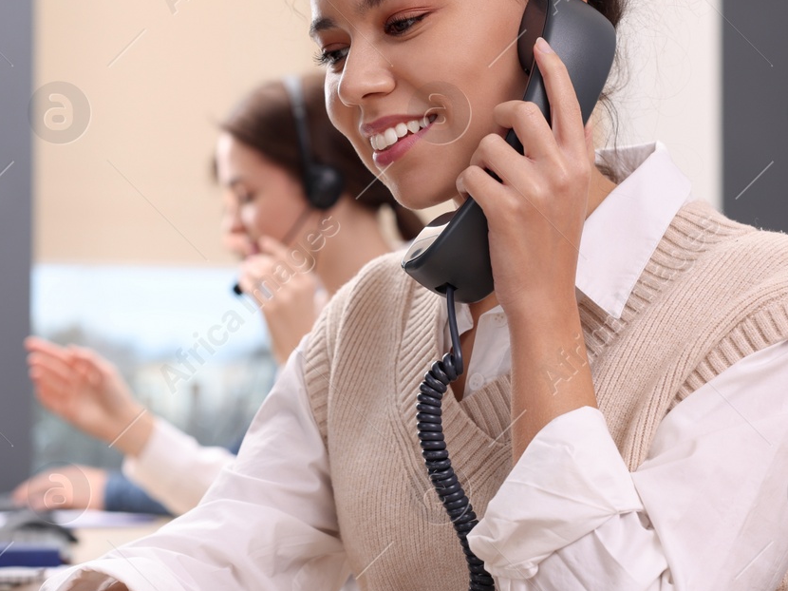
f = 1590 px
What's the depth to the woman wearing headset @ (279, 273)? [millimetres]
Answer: 1655 millimetres.
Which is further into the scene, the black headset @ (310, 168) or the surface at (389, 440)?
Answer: It would be the black headset @ (310, 168).
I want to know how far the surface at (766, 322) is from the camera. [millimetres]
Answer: Close to 854 millimetres.
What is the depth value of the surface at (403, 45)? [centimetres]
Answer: About 92.4 centimetres.
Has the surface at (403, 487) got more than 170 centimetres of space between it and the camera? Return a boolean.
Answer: false
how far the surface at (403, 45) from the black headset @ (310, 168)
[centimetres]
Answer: Around 82.9 centimetres, point to point.
